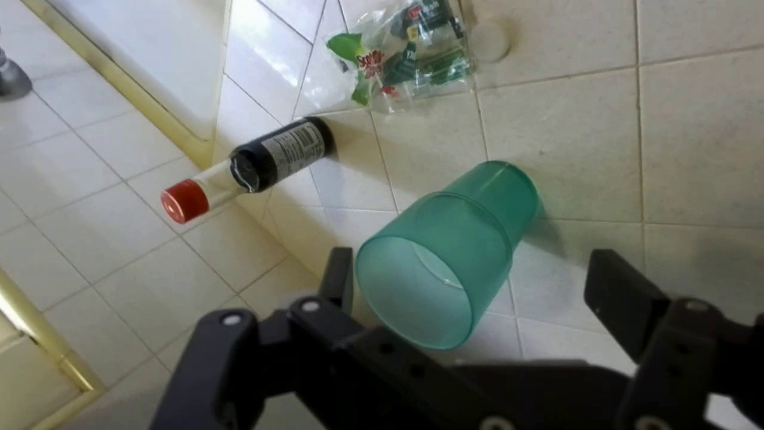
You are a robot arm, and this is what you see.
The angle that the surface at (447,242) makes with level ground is 84°.
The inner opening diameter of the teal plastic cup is 8.0 centimetres.
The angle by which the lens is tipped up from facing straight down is 48°.
